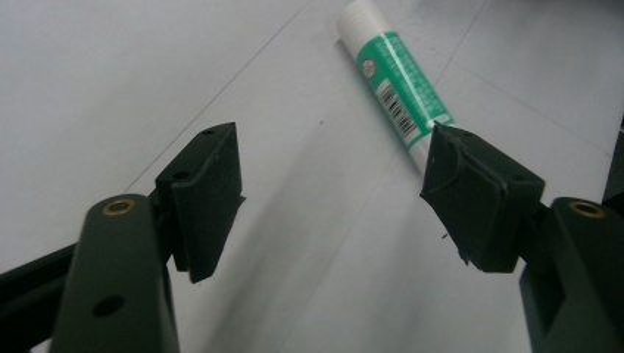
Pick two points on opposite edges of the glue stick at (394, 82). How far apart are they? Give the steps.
Real size ≈ 2.5 cm
Edge pixels: (373, 95), (419, 68)
Size in pixels = √((419 - 373)² + (95 - 68)²) = 53 px
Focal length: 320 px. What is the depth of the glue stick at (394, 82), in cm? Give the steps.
Depth = focal length · real size / size in pixels = 320 · 2.5 / 53 = 15.1 cm
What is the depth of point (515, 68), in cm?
20.1
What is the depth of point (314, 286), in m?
0.136
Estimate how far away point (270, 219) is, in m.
0.144
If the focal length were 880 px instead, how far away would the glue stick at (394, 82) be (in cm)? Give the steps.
Depth = focal length · real size / size in pixels = 880 · 2.5 / 53 = 41.5 cm
